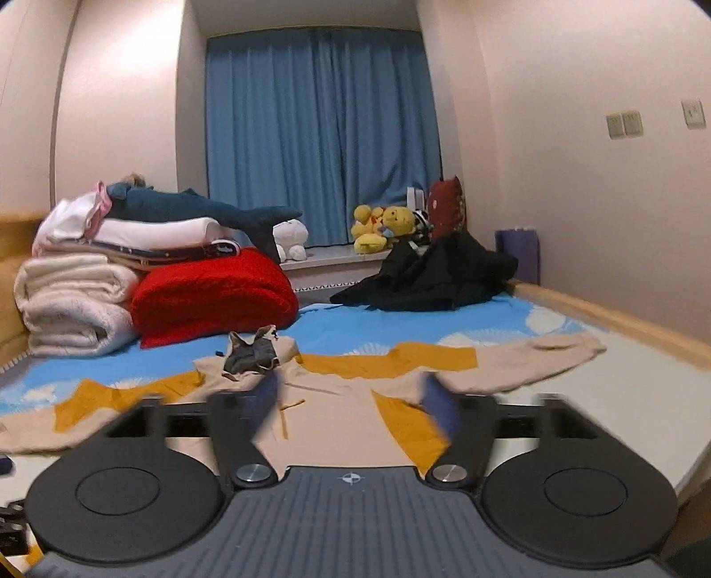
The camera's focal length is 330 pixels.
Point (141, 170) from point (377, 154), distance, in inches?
roughly 62.4 in

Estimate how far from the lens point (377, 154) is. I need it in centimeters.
roughly 225.4 cm

